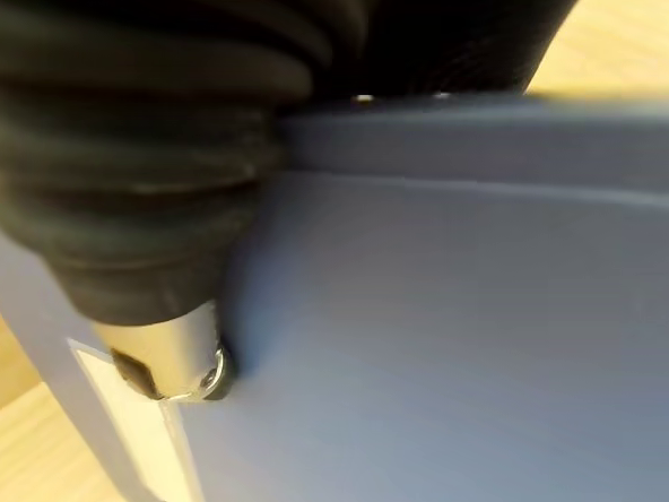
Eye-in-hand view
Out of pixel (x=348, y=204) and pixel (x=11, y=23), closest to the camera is pixel (x=11, y=23).
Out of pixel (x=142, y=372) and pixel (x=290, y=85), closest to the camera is pixel (x=290, y=85).
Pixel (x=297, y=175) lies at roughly 7.1 cm from the camera.
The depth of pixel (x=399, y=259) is 6.9 cm.
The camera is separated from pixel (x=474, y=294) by 6.5 cm.
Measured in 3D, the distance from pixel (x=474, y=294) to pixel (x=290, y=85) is 4.8 cm.
